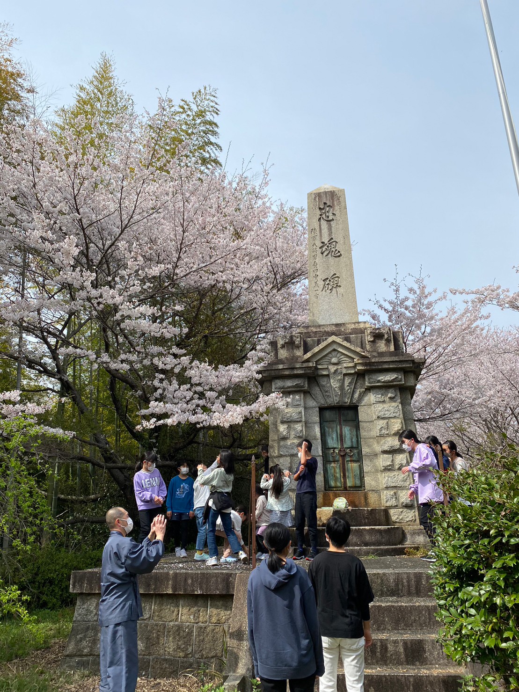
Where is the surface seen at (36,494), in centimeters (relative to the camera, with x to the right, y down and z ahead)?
(-258, 172, 626)

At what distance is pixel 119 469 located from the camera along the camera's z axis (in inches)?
431

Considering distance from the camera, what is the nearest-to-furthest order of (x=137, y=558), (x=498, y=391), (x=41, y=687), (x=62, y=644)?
(x=137, y=558) < (x=41, y=687) < (x=62, y=644) < (x=498, y=391)

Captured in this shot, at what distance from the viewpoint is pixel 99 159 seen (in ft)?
36.8

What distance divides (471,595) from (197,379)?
707 cm

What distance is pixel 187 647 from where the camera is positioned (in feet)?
18.4

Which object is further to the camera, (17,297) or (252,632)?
(17,297)

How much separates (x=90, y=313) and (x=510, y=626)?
9.02 metres

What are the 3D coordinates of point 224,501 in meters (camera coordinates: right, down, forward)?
(-0.45, 2.00, 6.95)

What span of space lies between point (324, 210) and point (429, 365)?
5.85 meters

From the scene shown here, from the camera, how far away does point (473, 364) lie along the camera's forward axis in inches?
676

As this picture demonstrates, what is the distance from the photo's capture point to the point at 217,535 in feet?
27.2

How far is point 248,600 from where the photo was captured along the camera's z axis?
3246 millimetres

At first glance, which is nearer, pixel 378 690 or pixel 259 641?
pixel 259 641

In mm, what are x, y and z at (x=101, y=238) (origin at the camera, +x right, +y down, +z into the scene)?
(-3080, -2096, 10516)

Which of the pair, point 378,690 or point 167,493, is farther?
point 167,493

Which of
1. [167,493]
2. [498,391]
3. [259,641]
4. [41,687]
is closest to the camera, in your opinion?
[259,641]

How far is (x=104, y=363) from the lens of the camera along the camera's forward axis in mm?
9867

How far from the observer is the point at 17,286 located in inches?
462

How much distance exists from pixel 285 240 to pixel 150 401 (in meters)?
5.81

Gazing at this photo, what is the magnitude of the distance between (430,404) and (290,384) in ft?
21.0

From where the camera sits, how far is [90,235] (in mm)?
10773

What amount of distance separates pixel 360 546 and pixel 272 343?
3.79 m
